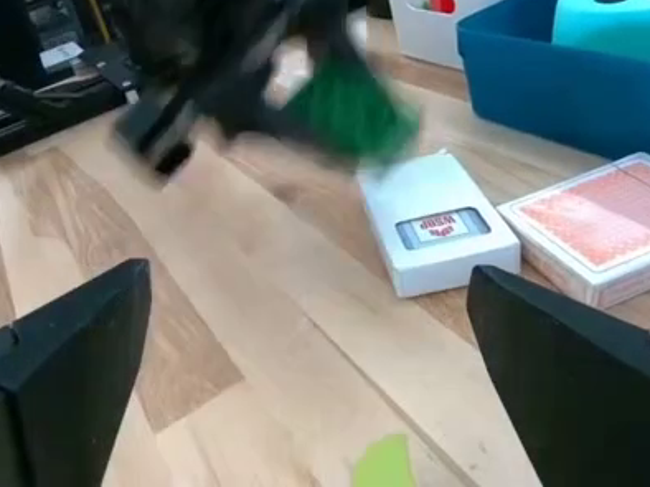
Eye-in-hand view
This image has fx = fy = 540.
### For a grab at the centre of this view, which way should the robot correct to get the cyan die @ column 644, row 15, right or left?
right

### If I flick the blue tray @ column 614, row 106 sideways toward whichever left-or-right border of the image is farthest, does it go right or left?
left

